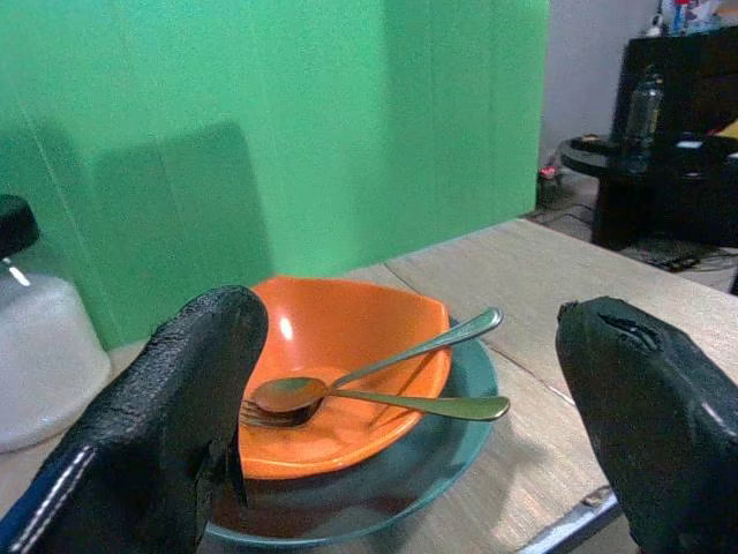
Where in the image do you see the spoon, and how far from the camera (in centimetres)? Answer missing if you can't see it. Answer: 392,399, 23.7 centimeters
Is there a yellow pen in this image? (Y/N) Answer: N
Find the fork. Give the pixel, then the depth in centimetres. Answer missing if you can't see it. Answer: 447,336, 27.4 centimeters
